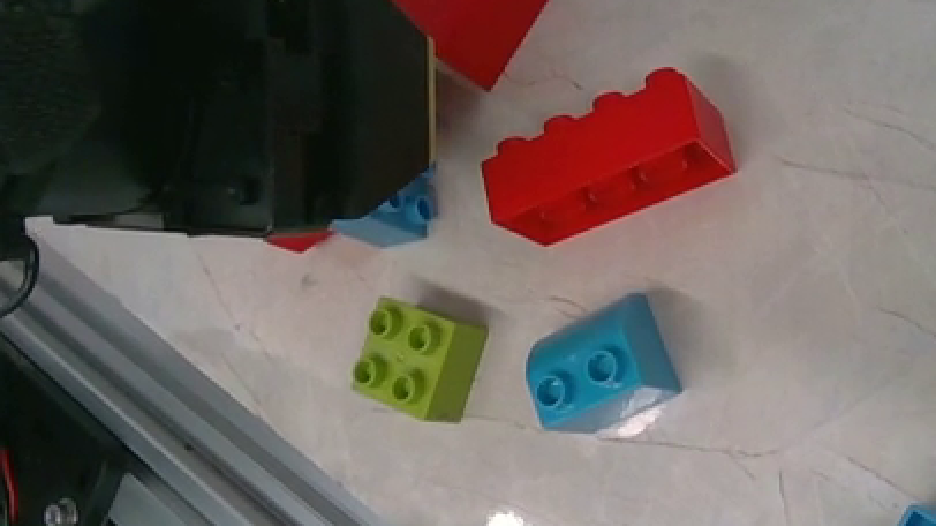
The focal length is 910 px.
To put the small red plastic brick at <651, 144> at the image centre by turning the camera, should the camera turn left or right? right
Sharing only one half of the picture, right or left, which half would mostly show the small red plastic brick at <651, 144>? right
